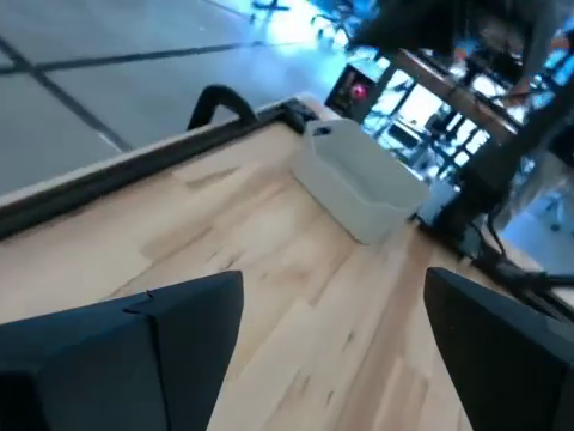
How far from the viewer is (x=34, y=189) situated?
37.0 centimetres

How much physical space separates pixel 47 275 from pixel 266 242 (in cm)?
23.2

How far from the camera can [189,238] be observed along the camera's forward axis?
16.80 inches

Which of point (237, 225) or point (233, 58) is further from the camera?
point (233, 58)

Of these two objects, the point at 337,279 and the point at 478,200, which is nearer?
the point at 337,279

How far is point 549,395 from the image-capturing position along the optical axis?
6.0cm

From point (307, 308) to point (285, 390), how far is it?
0.10m

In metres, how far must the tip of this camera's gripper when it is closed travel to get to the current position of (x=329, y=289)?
0.37

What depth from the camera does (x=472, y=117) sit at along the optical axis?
1.70 meters

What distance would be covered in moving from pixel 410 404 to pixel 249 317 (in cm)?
19.4

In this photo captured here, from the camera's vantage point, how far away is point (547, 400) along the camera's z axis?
6.0 centimetres

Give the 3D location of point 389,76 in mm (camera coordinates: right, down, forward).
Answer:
(511, -694, 1920)

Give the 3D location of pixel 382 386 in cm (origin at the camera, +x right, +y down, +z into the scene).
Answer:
(10.0, 17.9, 40.1)

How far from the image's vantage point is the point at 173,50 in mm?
2647

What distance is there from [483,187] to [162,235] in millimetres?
493

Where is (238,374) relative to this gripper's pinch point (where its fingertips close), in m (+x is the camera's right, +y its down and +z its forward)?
(-0.056, 0.121, 0.234)

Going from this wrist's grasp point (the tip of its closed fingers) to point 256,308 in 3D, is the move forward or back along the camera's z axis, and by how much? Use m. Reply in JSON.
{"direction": "forward", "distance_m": 0.294}

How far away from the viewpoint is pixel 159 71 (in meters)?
2.37

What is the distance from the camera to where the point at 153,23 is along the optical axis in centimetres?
280.5

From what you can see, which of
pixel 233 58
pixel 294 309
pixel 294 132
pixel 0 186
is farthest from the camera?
pixel 233 58

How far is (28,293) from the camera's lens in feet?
1.02

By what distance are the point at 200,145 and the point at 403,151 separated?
8.077 ft

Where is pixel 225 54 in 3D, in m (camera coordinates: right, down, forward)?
(-0.471, -1.234, 2.989)

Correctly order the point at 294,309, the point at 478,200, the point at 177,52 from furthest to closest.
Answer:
the point at 177,52 > the point at 478,200 > the point at 294,309

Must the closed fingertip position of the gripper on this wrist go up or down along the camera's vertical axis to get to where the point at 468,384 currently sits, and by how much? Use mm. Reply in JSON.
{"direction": "down", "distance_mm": 17}

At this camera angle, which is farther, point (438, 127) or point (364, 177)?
point (438, 127)

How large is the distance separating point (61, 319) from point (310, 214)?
1.655 feet
